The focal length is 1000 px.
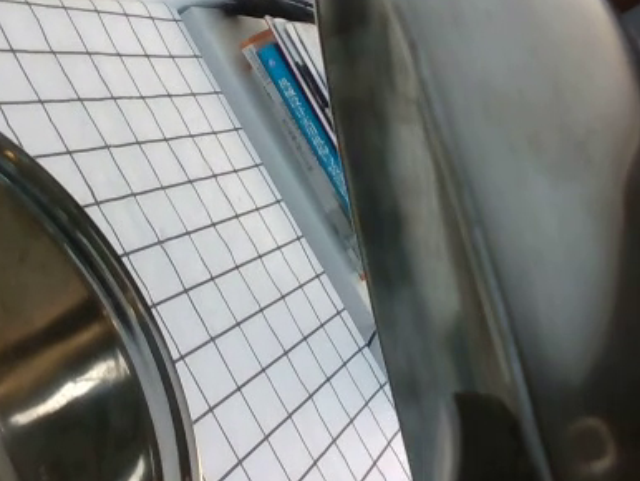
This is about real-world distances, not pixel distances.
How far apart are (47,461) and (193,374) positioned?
0.944 feet

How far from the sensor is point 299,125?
1104 mm

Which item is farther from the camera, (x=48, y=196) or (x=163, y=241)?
(x=163, y=241)

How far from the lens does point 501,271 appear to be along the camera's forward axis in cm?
10.6

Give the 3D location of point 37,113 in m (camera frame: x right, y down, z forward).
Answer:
(-0.200, -0.090, 0.700)

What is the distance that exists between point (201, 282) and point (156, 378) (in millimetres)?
385

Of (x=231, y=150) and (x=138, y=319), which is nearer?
(x=138, y=319)

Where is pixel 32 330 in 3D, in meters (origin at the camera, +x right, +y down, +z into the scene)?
(-0.123, 0.039, 0.426)

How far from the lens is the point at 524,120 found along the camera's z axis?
0.114 metres

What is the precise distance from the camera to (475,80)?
11.6 cm

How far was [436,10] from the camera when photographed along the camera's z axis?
120mm

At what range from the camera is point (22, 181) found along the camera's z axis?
39.8 centimetres

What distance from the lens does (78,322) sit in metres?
0.423

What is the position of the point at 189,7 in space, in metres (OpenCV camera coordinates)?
(-0.138, -0.247, 1.052)

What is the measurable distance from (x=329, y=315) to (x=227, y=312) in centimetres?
20.1

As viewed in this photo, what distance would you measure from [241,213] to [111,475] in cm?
52.7

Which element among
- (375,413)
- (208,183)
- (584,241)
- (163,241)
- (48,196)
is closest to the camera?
(584,241)

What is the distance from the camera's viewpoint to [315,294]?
98.5 cm

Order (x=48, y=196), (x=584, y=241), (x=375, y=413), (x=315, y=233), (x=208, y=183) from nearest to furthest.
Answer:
(x=584, y=241) → (x=48, y=196) → (x=208, y=183) → (x=375, y=413) → (x=315, y=233)

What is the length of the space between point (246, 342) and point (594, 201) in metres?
0.707

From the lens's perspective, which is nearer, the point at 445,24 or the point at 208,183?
the point at 445,24

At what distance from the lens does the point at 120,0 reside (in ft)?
3.011

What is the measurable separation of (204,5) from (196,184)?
30.3cm
